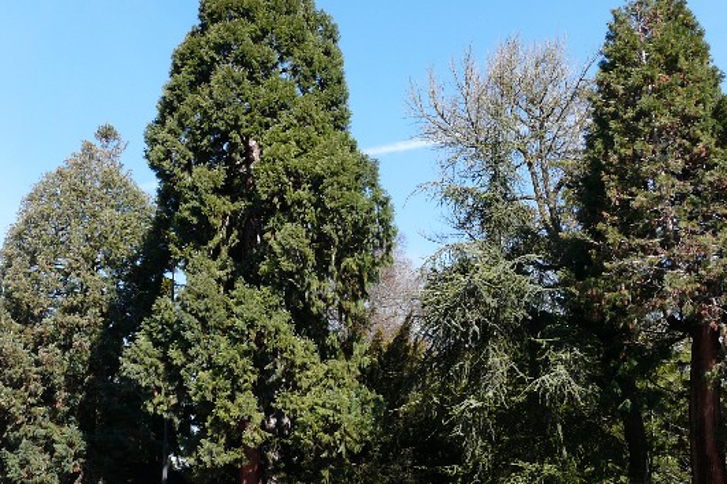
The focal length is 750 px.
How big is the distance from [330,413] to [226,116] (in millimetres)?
10005

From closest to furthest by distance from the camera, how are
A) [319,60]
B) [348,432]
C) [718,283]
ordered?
[718,283] < [348,432] < [319,60]

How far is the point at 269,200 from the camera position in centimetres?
2384

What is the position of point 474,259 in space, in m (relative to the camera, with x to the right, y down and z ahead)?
(3.38, 0.52, 23.10)

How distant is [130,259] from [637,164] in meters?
21.4

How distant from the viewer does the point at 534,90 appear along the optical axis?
1057 inches

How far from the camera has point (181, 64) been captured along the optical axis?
85.7ft

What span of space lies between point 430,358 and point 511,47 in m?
12.1

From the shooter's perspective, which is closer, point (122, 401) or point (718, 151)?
point (718, 151)

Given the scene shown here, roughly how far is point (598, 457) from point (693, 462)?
2.58m

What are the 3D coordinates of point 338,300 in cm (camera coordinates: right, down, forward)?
(-81, 190, 2456)

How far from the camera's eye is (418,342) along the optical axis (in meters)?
25.2

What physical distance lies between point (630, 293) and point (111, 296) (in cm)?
2189

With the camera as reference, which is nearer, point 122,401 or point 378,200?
point 378,200

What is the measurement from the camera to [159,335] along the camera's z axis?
2391cm

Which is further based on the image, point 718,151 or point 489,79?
point 489,79

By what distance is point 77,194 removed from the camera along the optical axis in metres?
34.5

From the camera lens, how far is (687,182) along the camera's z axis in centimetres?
1964

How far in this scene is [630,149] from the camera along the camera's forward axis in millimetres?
20174

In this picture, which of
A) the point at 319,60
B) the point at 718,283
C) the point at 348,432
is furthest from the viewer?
the point at 319,60

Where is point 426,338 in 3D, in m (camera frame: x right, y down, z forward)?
(1.96, 3.01, 23.53)

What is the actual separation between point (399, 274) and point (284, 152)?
19586 mm

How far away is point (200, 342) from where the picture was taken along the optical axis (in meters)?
22.4
